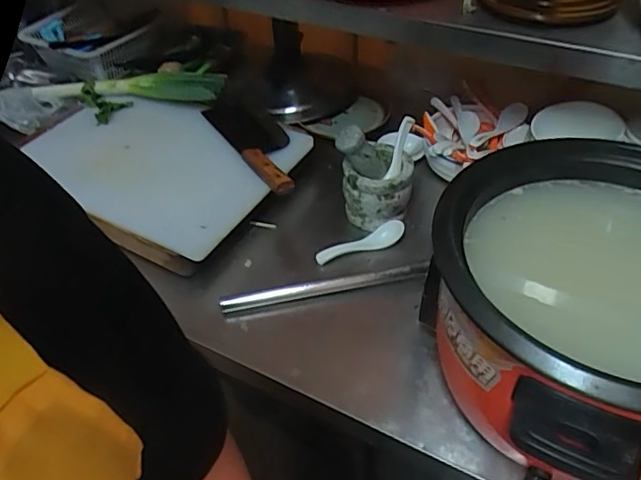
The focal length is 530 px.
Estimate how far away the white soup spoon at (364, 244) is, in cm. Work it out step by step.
Edge pixels: (318, 265), (404, 227)
Actual size across the view ~ 14.4 cm
Size in the image = sqrt((404 - 318)**2 + (265 - 227)**2) = 94 px
Distance = focal length * actual size / size in the image = 530 * 14.4 / 94 = 81.2 cm
